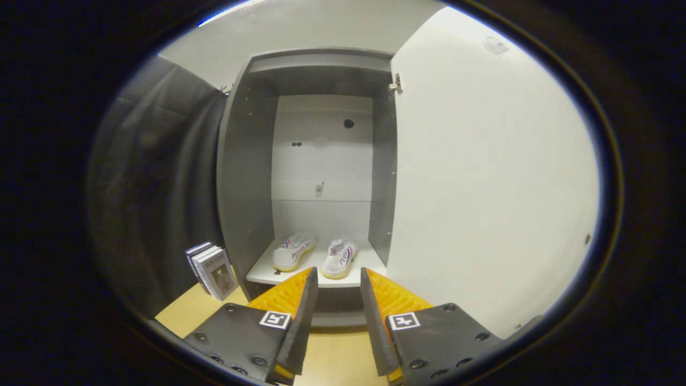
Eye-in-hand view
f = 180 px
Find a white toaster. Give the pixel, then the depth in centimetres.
I can't spot any white toaster.
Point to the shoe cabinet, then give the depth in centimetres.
(244, 177), 36.7 cm
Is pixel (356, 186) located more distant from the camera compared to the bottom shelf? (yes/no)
Yes.
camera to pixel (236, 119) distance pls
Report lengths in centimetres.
Around 28.7 cm.
